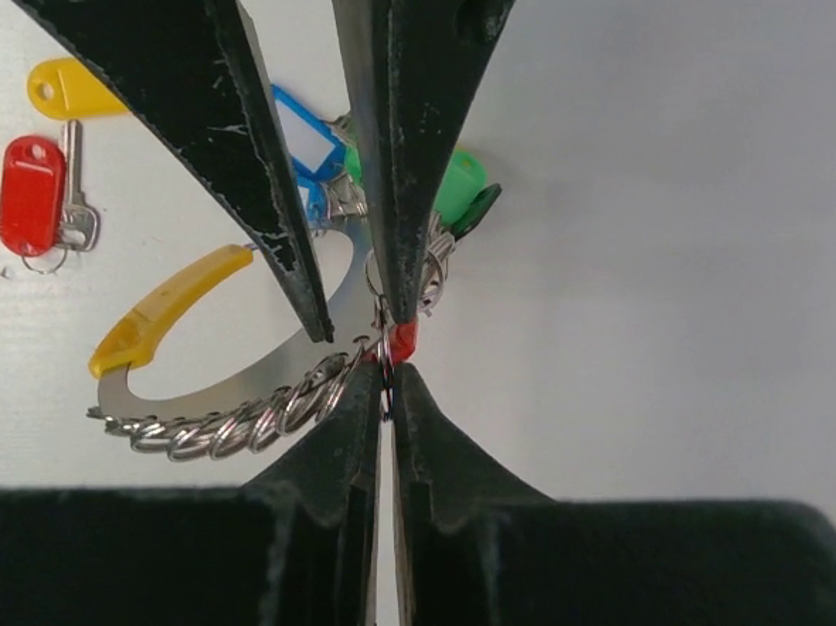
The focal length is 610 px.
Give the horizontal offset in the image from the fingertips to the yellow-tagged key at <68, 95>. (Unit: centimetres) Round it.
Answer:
12 cm left
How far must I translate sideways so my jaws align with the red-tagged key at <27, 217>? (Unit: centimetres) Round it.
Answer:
14 cm left
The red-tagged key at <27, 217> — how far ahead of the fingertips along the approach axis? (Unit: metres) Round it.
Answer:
0.10 m
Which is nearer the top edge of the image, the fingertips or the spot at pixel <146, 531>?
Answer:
the fingertips
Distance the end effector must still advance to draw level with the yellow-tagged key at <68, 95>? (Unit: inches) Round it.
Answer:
5 in
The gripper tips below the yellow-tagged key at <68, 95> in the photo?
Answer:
yes
